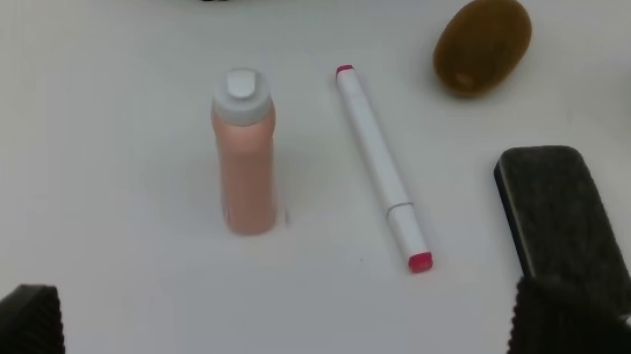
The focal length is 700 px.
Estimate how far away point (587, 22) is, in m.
0.54
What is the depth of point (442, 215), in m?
0.44
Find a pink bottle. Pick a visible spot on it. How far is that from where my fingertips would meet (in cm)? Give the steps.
Where the fingertips would meet: at (284, 304), depth ≈ 12.4 cm
Pink bottle: at (244, 156), depth ≈ 36.7 cm
Ahead = object depth - fingertip depth = 36.7 - 12.4 = 24.3 cm
Right of the fingertips ≈ -1.4 cm
Down from the fingertips ≈ -1.8 cm
Straight-line distance = √(ahead² + right² + down²) = √(24.3² + (-1.4)² + (-1.8)²) = 24.4 cm
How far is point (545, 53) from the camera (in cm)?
52.2
